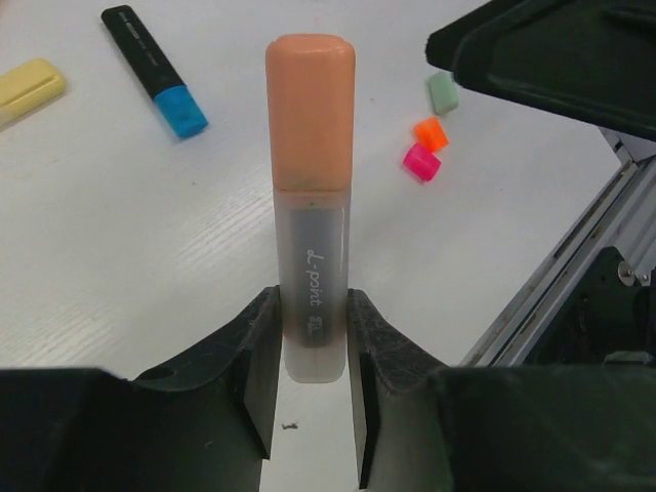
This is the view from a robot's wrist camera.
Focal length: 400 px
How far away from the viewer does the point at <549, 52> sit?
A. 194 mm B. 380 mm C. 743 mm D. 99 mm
D.
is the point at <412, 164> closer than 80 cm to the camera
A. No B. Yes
B.
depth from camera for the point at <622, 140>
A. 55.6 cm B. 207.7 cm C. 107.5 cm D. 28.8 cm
A.
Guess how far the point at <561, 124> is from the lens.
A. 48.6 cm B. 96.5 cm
A.
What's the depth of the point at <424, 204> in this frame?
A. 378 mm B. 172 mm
A.
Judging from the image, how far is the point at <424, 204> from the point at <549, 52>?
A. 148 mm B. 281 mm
B.
